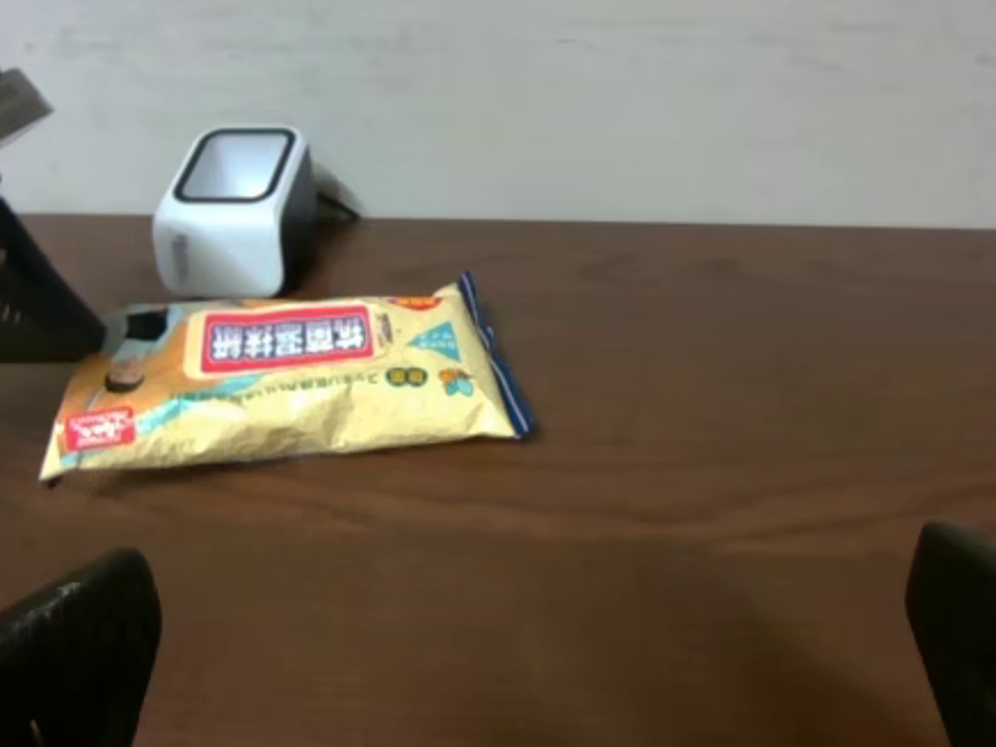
### How far forward is the yellow packet, measured from the fingertips along where the gripper points in cm?
Approx. 24.0 cm

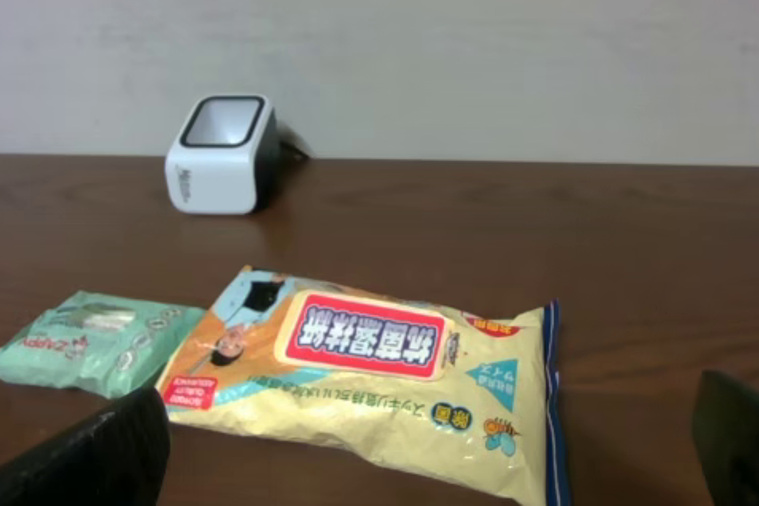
### How far forward is the mint-green packet, measured from the fingertips along where the gripper points in cm?
Approx. 17.7 cm

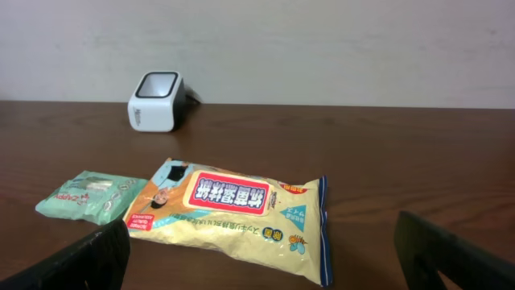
### How far forward is the yellow pack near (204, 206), measured from the fingertips along where the gripper points in cm?
Approx. 14.7 cm

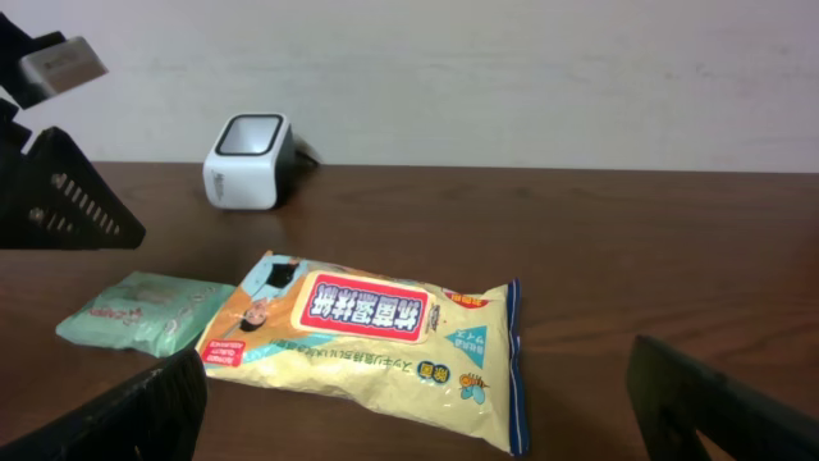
### How far forward is the mint-green packet, measured from the fingertips along where the gripper points in cm?
Approx. 17.8 cm

